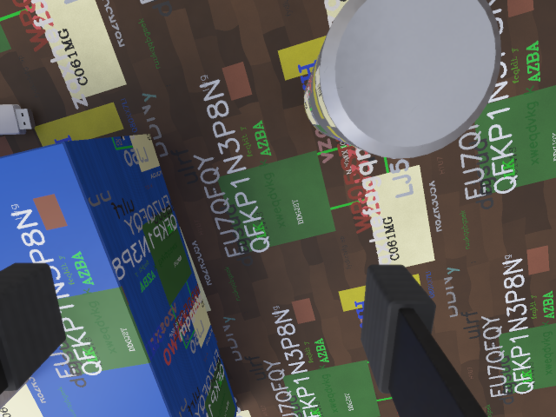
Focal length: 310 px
What's the as-the-crow-flies distance from the plug seen at (15,119) to the can seen at (404,74)? I need it in centimeters. Tell me briefly.
Straight line: 26.3 cm.

Quick one: depth of the point at (519,14)? I need it in centimeters. Tell me briefly.
20.1 cm from the camera.

camera to the box seen at (110,285) distance pls
I need it in centimeters. Answer in a sentence.
The camera is 16.2 cm from the box seen at (110,285).

Work out how far the can seen at (404,74) is from the camera's viewpoint. I need it in centimeters. Tell me briefly.
9.1 cm or so.

Range to the plug seen at (15,119)? I need it in centimeters. Tell me briefly.
Looks like 22.5 cm.

Estimate the distance from the camera to the point at (184,318). I need it in centimeters. Answer in a sentence.
I'd estimate 22.6 cm.

camera to the point at (178,307) distance pls
I need it in centimeters. Tell me briefly.
Maybe 22.0 cm.

Which is closest to the camera between the point at (530,85) and the point at (43,383)? Tell me briefly.
Going with the point at (43,383).

